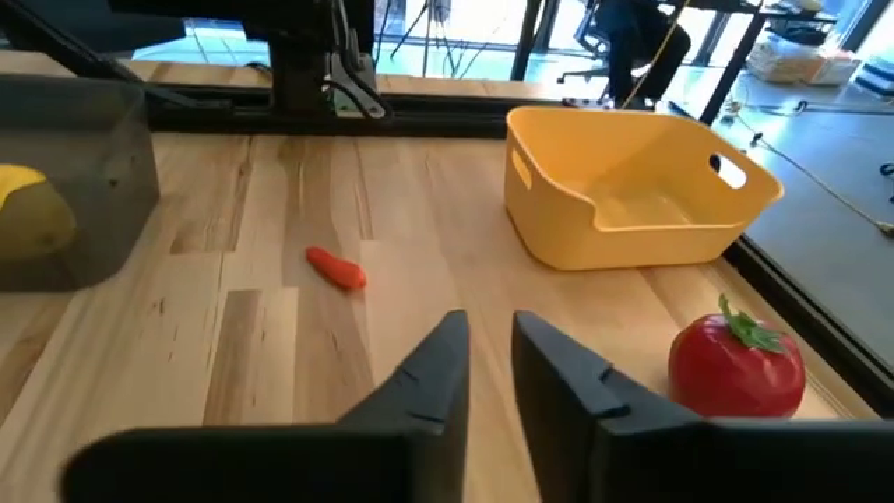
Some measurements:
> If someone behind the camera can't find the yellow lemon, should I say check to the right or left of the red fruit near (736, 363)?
left
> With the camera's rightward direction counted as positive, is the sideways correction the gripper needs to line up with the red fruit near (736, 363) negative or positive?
positive
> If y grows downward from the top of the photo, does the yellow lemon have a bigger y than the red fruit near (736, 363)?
no
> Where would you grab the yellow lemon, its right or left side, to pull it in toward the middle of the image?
right
